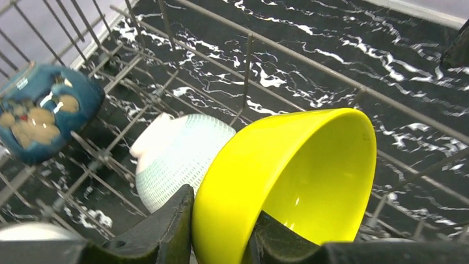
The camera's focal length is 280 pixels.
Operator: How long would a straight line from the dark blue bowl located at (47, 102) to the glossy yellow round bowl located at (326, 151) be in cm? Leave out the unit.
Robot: 26
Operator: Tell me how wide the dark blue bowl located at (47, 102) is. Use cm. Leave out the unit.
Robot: 10
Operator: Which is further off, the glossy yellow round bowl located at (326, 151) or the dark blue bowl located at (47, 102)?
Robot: dark blue bowl
